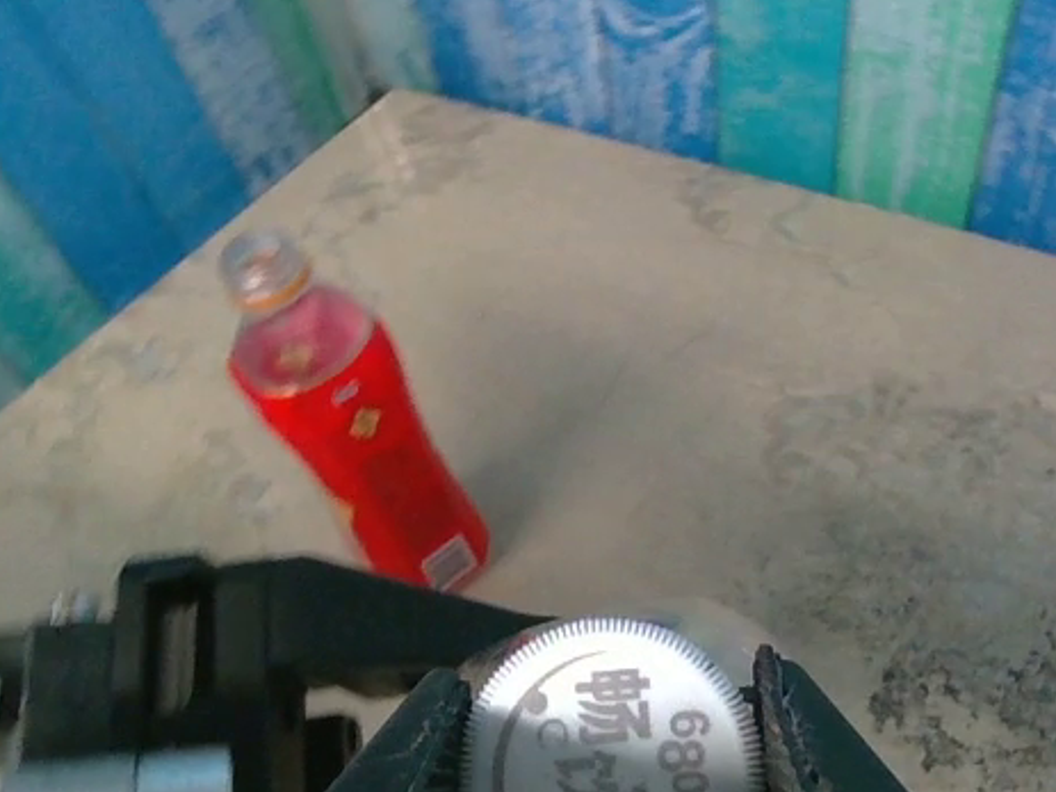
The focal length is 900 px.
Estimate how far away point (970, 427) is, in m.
0.48
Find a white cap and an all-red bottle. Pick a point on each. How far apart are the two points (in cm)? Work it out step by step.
White cap: pixel (591, 745), depth: about 7.3 cm
All-red bottle: pixel (313, 357), depth: about 33.6 cm
Offset in the image plane: about 11.7 cm
Depth offset = 33.6 - 7.3 = 26.3 cm
Total distance = sqrt(offset in the image plane^2 + depth offset^2) = sqrt(11.7^2 + 26.3^2) = 28.8 cm
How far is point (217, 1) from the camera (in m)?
0.71
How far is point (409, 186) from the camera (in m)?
0.71
